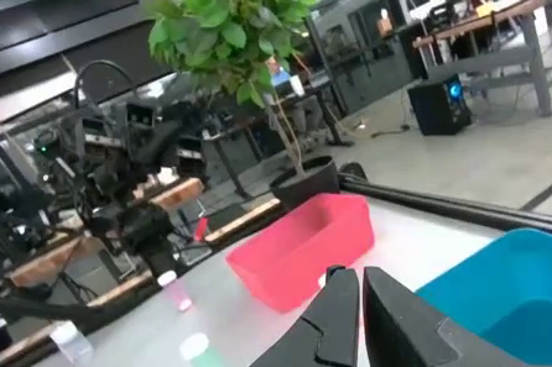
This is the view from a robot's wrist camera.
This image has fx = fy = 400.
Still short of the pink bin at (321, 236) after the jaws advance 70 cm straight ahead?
No.
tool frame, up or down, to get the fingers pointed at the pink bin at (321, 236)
Down.
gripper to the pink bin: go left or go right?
left
